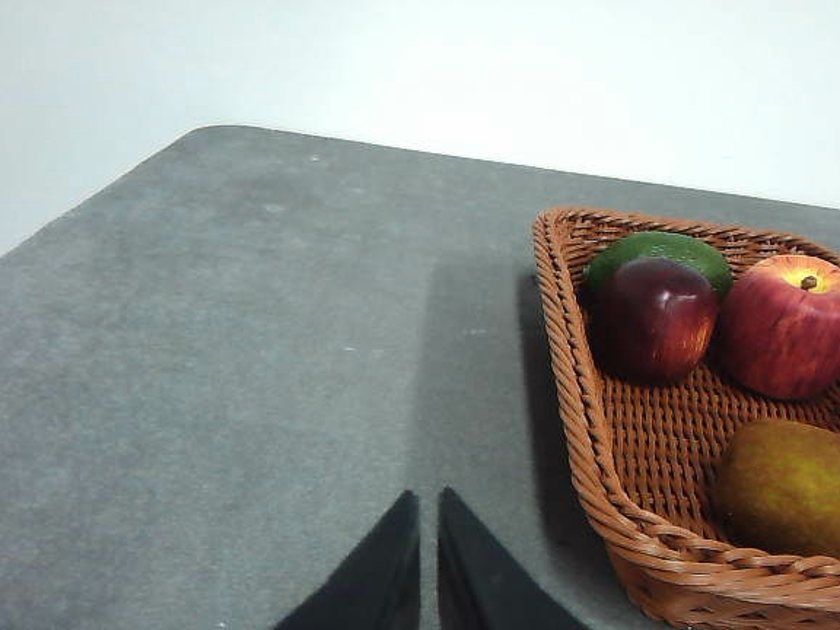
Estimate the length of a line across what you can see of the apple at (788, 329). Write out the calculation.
Real size: about 8.0 cm
Endpoints: (750, 387), (833, 264)
Size in pixels = sqrt((833 - 750)^2 + (387 - 264)^2) = 148 px
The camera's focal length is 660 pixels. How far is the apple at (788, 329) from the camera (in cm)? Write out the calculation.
Depth = focal length * real size / size in pixels = 660 * 8.0 / 148 = 35.7 cm
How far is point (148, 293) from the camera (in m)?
0.393
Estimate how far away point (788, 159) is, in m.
0.683
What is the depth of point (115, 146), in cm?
70.8
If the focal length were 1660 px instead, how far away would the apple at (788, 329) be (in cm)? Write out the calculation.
Depth = focal length * real size / size in pixels = 1660 * 8.0 / 148 = 89.7 cm
